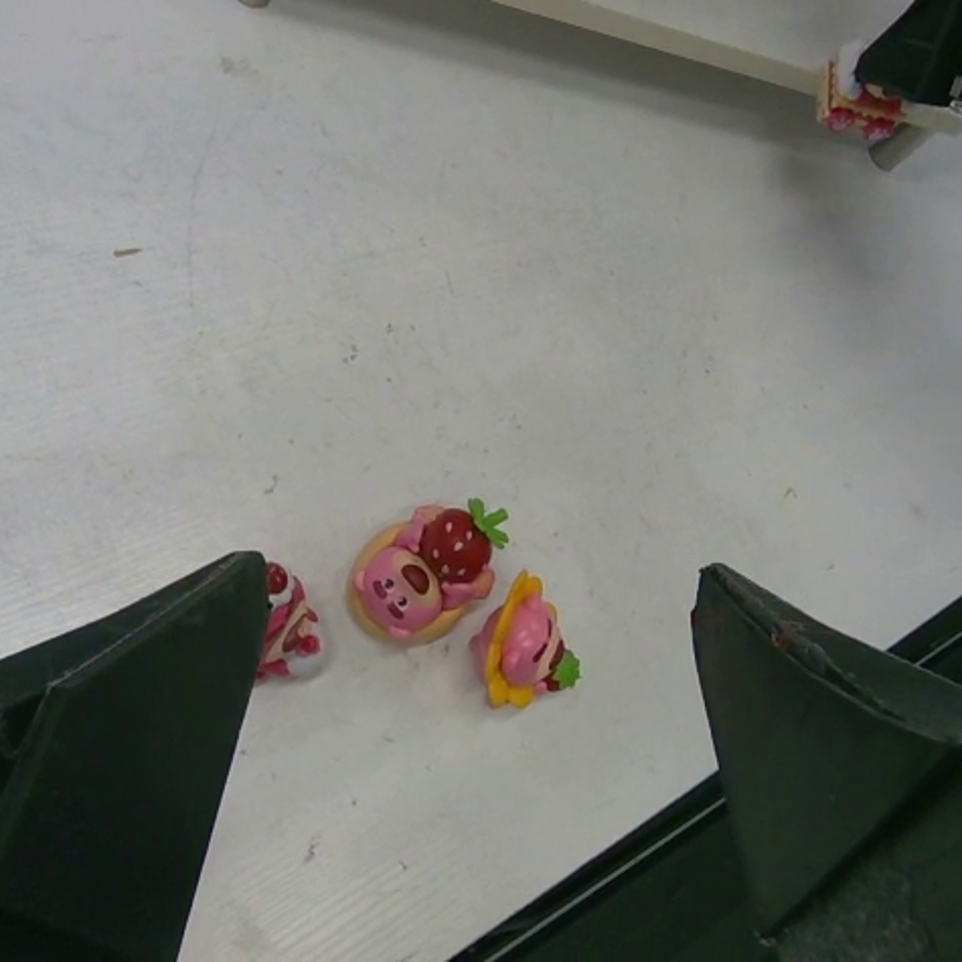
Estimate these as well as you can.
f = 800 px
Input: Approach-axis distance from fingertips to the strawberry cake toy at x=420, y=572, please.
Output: 0.101 m
